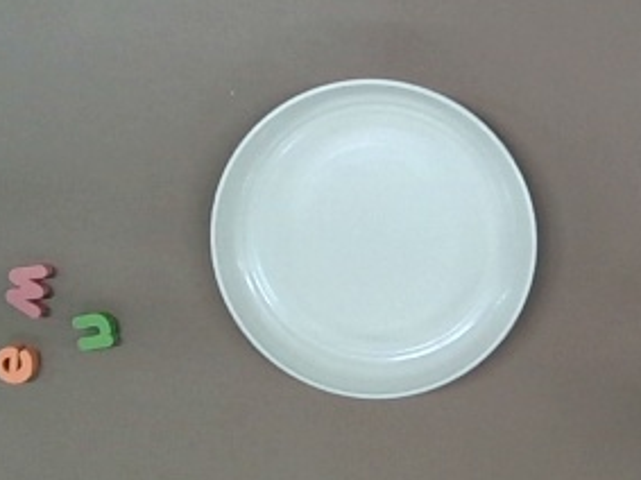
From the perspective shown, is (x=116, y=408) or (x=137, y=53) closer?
(x=137, y=53)

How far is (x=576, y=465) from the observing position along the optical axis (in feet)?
1.854

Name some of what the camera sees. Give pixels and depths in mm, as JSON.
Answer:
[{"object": "beige plate", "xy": [372, 241], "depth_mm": 558}]

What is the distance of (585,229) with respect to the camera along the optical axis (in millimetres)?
534

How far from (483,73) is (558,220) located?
10.3 cm

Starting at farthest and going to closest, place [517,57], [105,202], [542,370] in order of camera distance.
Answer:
[105,202]
[542,370]
[517,57]

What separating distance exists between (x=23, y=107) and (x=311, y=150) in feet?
0.616

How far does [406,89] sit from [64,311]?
0.274 metres

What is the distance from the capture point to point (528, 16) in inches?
20.31

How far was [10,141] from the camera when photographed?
1.972 feet

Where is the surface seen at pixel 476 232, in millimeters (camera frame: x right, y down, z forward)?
(98, -5, 540)

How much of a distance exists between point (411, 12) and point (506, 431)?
0.907 feet

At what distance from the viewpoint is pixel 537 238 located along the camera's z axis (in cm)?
54.1

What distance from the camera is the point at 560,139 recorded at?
52.6cm

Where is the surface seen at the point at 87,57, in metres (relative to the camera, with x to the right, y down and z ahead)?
(-0.143, -0.115, 0.579)

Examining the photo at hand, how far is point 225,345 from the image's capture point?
1.966 feet

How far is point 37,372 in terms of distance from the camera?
2.066ft

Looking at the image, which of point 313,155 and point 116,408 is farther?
point 116,408
